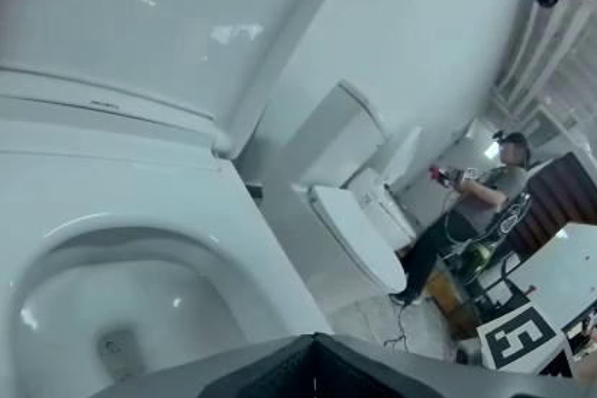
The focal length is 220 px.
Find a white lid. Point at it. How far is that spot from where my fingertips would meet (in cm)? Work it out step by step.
Where the fingertips would meet: pixel (325, 325), depth: about 11.0 cm
White lid: pixel (336, 206), depth: about 71.8 cm
Forward = object depth - fingertip depth = 71.8 - 11.0 = 60.8 cm
Right of the fingertips: about 7.7 cm
Down from the fingertips: about -11.3 cm
Total distance = sqrt(forward^2 + right^2 + down^2) = sqrt(60.8^2 + 7.7^2 + (-11.3)^2) = 62.3 cm
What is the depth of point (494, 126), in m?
3.320
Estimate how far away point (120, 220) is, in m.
0.177
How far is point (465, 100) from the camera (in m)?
2.169
